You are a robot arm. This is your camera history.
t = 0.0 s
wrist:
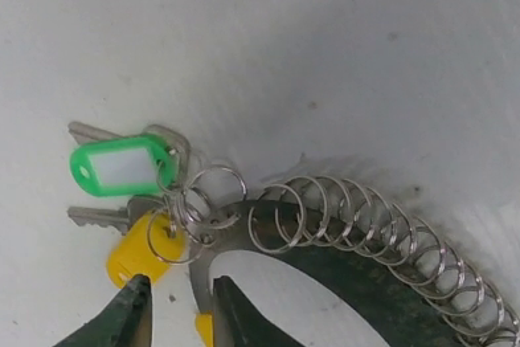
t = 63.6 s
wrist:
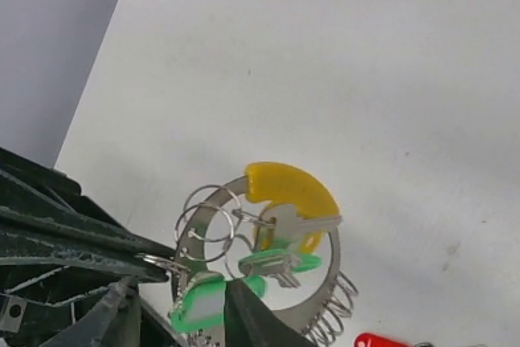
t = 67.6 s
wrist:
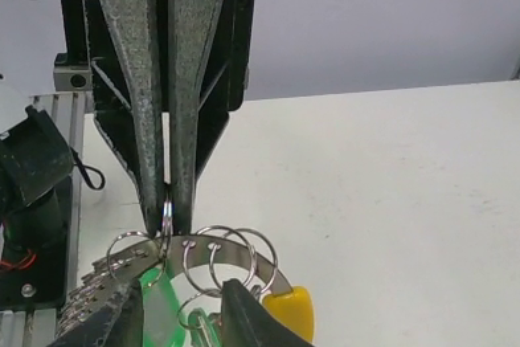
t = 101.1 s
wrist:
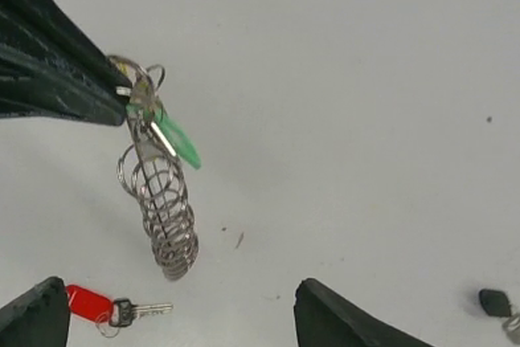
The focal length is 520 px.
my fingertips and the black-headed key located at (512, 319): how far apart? About 0.369 meters straight-line.
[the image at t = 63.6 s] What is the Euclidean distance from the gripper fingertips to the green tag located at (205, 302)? It's 0.045 meters.
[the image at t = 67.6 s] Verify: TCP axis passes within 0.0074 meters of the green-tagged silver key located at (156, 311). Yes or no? no
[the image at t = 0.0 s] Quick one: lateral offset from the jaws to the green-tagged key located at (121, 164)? 0.024 meters to the left or so.
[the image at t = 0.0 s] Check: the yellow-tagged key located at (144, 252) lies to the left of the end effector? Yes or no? yes
